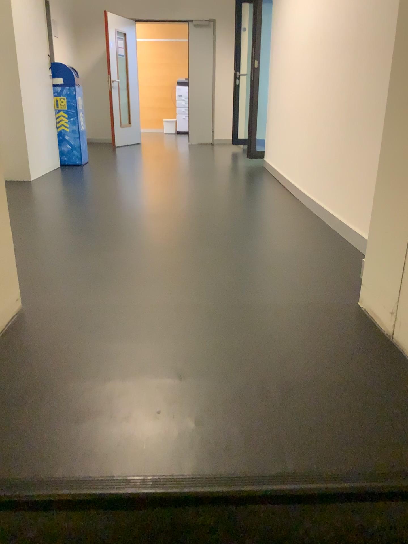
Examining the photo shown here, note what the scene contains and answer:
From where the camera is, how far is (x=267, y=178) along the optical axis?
4.38 metres

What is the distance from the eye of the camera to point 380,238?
4.88ft

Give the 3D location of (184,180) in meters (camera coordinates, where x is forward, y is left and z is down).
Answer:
(4.22, 0.17, -0.80)

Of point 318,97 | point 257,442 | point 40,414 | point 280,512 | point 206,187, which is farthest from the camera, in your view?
point 206,187

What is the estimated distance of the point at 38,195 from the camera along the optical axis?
3.58 metres

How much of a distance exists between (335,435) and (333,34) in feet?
8.03

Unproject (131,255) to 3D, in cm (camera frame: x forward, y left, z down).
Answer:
(220, 35, -5)

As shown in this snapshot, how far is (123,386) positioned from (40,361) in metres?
0.28

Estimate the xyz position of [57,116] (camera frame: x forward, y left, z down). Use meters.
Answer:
(4.80, 1.55, -1.58)

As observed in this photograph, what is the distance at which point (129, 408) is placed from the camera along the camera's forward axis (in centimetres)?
109

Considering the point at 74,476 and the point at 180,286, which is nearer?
the point at 74,476

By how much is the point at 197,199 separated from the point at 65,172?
6.58 ft

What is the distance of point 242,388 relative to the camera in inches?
46.0

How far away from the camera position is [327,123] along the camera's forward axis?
281 centimetres

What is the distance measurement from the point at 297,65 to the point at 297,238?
1778 mm

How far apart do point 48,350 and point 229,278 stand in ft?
2.73

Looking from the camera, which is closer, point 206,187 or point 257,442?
point 257,442

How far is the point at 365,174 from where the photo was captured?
7.33ft

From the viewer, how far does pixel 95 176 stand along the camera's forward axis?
4500 mm

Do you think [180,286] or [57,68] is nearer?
[180,286]

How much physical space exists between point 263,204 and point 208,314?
6.23ft

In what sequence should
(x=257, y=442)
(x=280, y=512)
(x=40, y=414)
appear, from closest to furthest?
(x=280, y=512) < (x=257, y=442) < (x=40, y=414)

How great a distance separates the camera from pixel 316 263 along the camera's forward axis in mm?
2088
